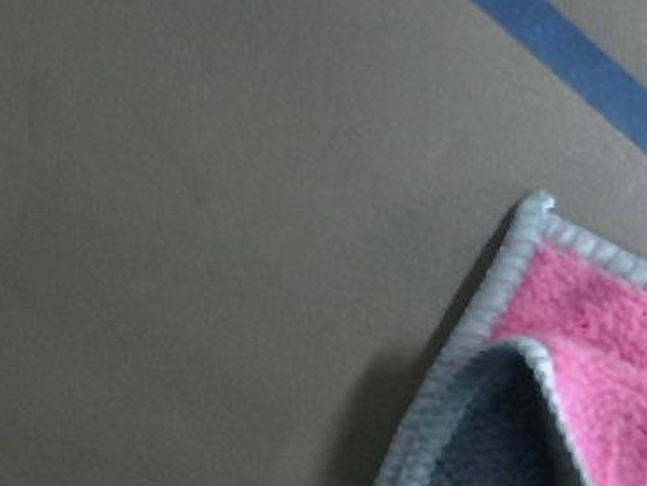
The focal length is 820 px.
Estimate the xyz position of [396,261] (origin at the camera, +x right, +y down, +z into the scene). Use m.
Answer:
(0.014, 0.004, 0.162)

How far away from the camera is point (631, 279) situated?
0.551 ft

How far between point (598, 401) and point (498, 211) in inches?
1.62

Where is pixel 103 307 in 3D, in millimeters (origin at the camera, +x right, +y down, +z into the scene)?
(-41, 12, 155)

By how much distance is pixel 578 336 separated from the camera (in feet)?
0.543

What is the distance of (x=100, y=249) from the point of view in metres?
0.154

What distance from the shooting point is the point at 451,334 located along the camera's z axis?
16.3 cm

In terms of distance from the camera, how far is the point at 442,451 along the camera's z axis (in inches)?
6.27

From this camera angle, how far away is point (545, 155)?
0.166 meters

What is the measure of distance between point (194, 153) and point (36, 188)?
0.030 m

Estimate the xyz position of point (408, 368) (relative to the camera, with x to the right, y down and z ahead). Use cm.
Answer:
(1.7, 2.5, 16.2)

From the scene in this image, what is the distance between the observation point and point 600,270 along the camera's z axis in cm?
16.7

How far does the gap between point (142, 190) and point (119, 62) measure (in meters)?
0.024

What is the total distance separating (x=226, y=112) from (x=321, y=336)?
4.7 centimetres

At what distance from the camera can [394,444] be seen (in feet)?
0.529

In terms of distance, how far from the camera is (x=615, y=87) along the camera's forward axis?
168 millimetres

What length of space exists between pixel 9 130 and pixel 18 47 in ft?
0.051
